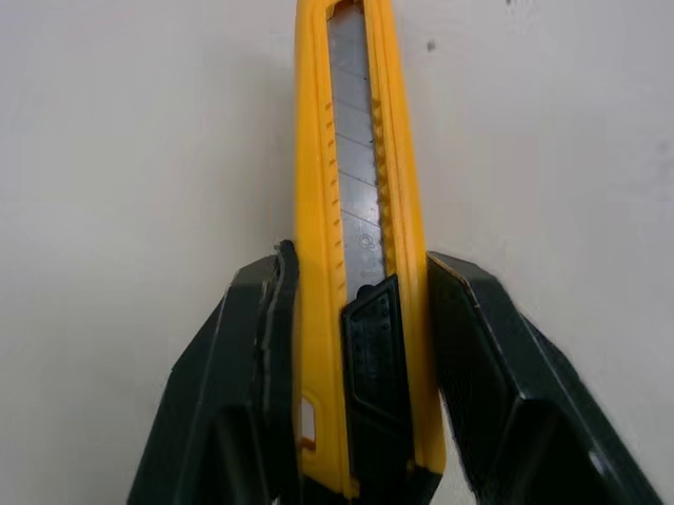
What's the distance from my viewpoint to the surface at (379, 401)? Looks like 8 centimetres.
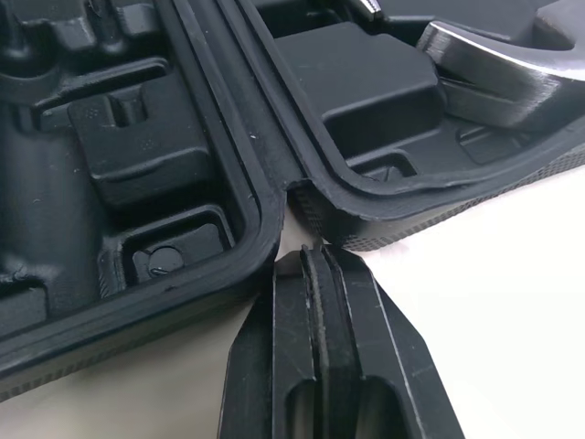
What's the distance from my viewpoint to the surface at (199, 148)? Looks like 9 centimetres.
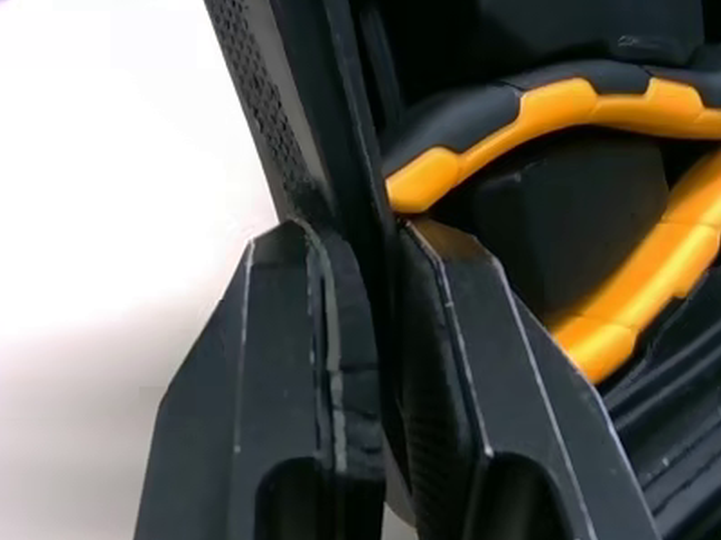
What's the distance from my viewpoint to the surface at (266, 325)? Looks like 7 centimetres.
